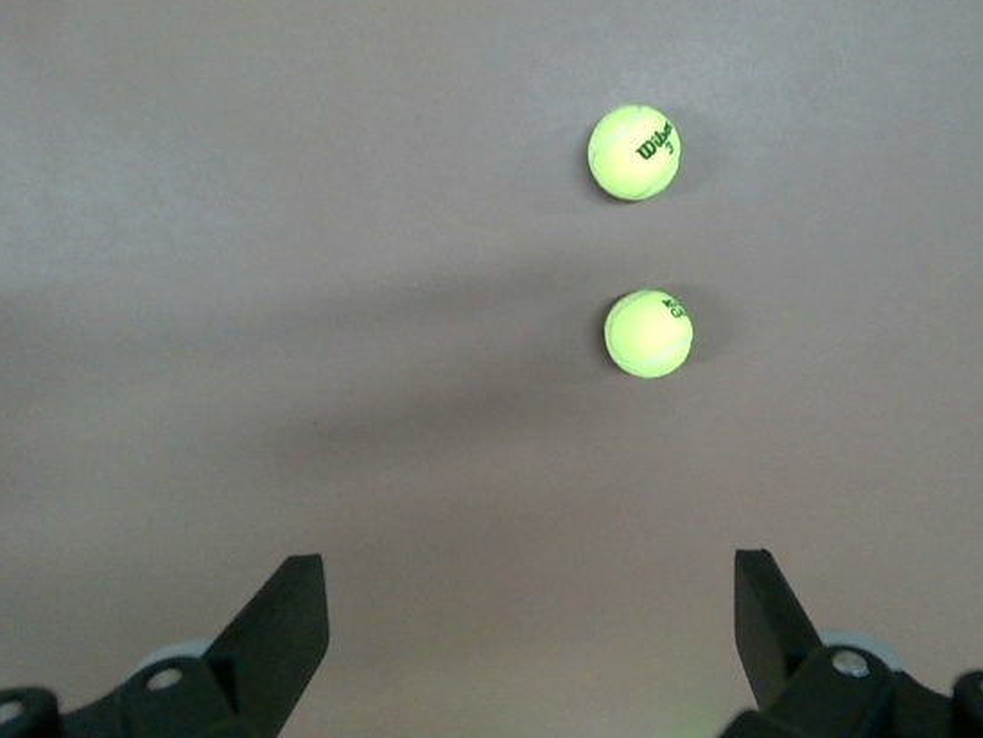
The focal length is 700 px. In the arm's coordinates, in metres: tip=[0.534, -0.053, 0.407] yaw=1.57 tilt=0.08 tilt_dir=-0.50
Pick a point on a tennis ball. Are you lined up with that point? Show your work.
Tennis ball: at (634, 146)
Going straight down, the gripper lands at: (576, 291)
Gap right in the image: about 0.044 m
Gap up in the image: about 0.112 m
Image right, in the arm's axes = (cos(yaw), sin(yaw)) = (cos(1.57), sin(1.57)) = (0.001, 1.000)
Image up, in the arm's axes = (-sin(yaw), cos(yaw)) = (-1.000, 0.001)
Move = gap right * image right + gap up * image up = 0.044 * (0.001, 1.000) + 0.112 * (-1.000, 0.001) = (-0.112, 0.044) m
Goal = tip + move = (0.534, -0.053) + (-0.112, 0.044) = (0.422, -0.009) m
Distance to move = sqrt((-0.112)^2 + 0.044^2) = 0.120 m
Lined up (within 0.02 m)? 0.120 >= 0.02, so no
